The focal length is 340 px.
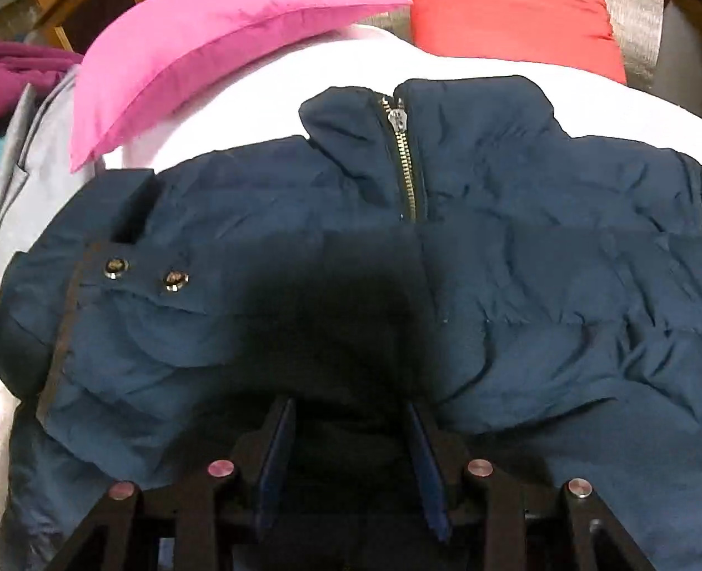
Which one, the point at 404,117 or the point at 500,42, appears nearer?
the point at 404,117

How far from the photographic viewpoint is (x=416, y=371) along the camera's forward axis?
0.370 ft

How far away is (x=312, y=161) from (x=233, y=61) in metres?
0.21

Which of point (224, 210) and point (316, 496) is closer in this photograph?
point (316, 496)

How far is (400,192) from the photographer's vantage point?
0.18 meters

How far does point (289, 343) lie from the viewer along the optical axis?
0.423ft

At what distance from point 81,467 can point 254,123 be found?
13.58 inches

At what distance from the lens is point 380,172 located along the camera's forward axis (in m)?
0.18

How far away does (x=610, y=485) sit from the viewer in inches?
2.99

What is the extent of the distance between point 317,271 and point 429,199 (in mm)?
70

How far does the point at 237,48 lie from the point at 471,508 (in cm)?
39.6

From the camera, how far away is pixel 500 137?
16.4 cm

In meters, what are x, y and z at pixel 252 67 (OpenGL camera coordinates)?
(-0.111, 0.255, -0.324)

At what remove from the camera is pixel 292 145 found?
0.23 m

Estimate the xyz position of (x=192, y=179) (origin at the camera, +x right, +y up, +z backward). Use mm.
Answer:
(-119, 82, -230)

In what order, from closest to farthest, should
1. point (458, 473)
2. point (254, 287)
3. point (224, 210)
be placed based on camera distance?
point (458, 473)
point (254, 287)
point (224, 210)

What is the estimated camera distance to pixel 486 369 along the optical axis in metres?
0.11

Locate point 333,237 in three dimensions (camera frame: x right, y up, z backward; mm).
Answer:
(-8, 23, -162)

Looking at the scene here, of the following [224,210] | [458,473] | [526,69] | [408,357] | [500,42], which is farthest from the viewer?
[500,42]

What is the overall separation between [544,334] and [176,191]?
24.6 cm

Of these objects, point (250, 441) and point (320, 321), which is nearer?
point (250, 441)

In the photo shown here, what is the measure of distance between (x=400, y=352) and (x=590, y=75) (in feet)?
1.70

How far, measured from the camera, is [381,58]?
0.34 meters
